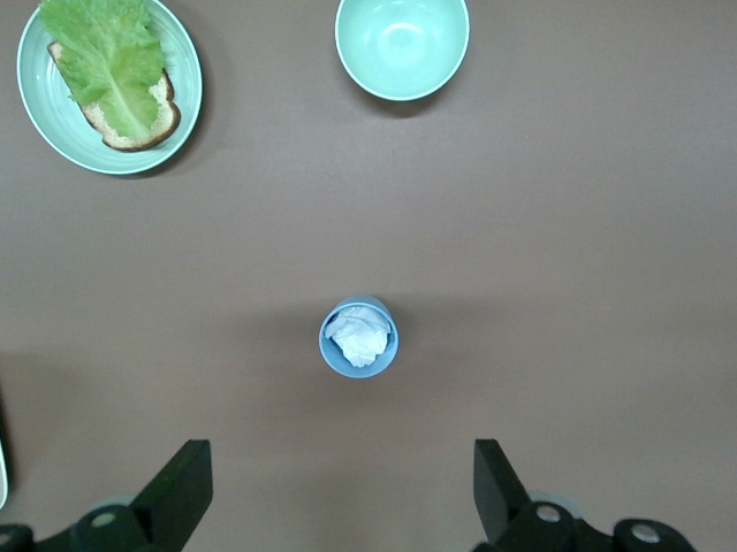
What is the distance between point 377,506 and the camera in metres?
0.589

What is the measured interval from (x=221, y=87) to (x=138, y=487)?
1.700 feet

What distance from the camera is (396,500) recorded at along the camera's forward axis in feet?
1.927

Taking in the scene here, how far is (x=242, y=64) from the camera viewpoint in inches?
19.60

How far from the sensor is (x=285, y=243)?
531 millimetres

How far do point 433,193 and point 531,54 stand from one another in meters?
0.187

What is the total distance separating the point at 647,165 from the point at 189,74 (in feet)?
1.742

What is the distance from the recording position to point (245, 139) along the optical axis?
511 millimetres

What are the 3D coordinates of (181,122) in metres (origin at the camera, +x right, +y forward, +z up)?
(-0.214, 0.497, 0.178)

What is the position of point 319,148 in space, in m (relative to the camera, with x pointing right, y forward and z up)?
(-0.060, 0.513, 0.152)

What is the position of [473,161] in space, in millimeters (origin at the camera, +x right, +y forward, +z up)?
(117, 514, 138)

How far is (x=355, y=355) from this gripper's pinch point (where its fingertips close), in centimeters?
31.2

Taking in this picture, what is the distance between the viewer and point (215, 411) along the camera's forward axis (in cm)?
56.7

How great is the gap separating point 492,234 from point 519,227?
0.033 meters

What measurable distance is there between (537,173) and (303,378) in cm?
37.5

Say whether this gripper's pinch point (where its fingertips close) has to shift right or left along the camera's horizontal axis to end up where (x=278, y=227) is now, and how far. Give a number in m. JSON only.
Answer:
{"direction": "left", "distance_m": 0.101}

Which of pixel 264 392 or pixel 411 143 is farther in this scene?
pixel 264 392

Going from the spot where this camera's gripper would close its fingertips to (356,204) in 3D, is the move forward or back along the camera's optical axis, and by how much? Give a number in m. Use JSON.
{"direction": "forward", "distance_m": 0.359}

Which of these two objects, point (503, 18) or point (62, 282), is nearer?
point (503, 18)

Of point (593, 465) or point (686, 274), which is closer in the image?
point (686, 274)

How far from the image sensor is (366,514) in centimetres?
59.1

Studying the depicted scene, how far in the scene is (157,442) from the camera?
0.575 meters

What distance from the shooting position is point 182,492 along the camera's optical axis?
128 mm

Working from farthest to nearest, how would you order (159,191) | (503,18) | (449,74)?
1. (159,191)
2. (503,18)
3. (449,74)

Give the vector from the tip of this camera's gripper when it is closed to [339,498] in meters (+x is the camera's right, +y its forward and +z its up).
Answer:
(-0.033, 0.423, -0.226)

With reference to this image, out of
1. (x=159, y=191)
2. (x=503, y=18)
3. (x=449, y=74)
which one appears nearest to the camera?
(x=449, y=74)

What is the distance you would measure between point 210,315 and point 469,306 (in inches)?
12.47
